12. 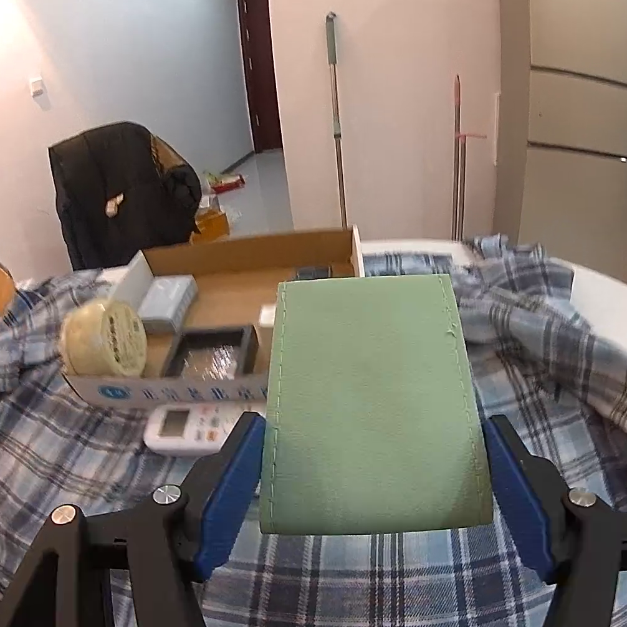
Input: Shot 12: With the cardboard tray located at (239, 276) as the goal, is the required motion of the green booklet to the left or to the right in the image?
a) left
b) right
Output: a)
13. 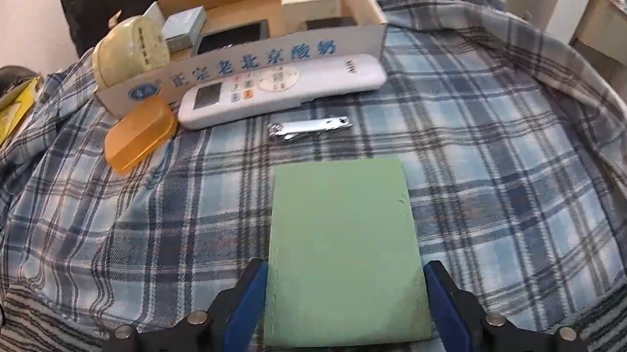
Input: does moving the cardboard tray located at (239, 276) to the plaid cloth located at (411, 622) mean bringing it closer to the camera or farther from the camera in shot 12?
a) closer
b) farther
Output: a)
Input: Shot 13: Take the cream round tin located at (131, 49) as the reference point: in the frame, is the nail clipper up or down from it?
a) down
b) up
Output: a)
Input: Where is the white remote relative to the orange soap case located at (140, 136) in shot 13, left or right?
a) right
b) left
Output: a)
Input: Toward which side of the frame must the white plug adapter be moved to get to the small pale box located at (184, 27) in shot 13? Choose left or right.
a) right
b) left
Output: b)
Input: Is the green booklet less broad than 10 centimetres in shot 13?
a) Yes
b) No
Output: a)
